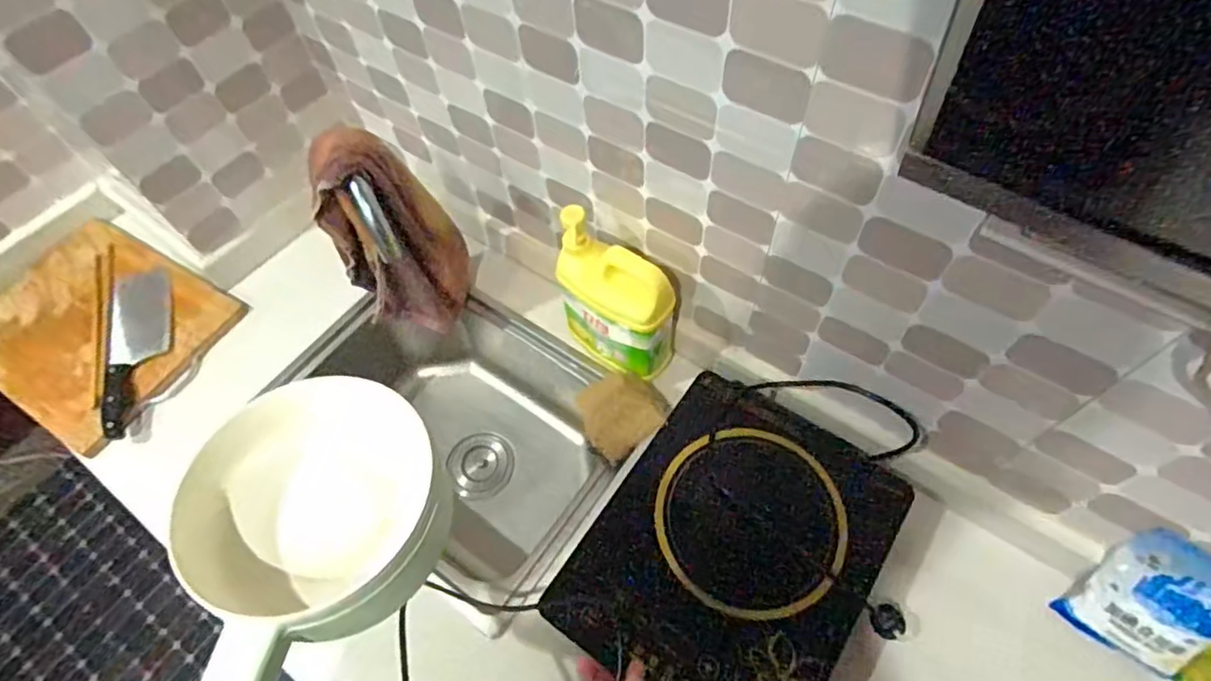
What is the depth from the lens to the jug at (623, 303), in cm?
74.1
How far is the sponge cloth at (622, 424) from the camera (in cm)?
75.0
